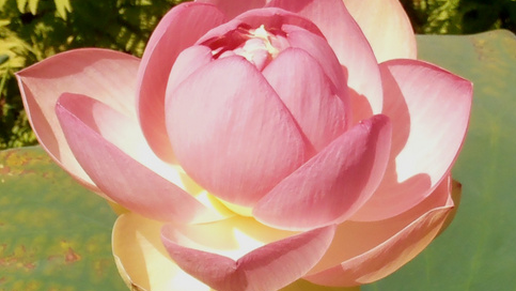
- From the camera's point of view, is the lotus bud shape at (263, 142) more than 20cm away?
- yes
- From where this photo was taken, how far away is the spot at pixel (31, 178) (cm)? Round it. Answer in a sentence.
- In camera coordinates, the spot at pixel (31, 178) has a depth of 89cm.
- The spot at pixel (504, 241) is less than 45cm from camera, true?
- no
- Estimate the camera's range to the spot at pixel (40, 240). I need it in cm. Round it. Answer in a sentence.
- The spot at pixel (40, 240) appears at a camera distance of 85cm.
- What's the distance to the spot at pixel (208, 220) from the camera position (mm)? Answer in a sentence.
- The z-distance from the camera to the spot at pixel (208, 220) is 642mm.
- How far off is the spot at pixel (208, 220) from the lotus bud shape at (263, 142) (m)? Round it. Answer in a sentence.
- A straight line from the lotus bud shape at (263, 142) to the spot at pixel (208, 220) would be 0.06m long.
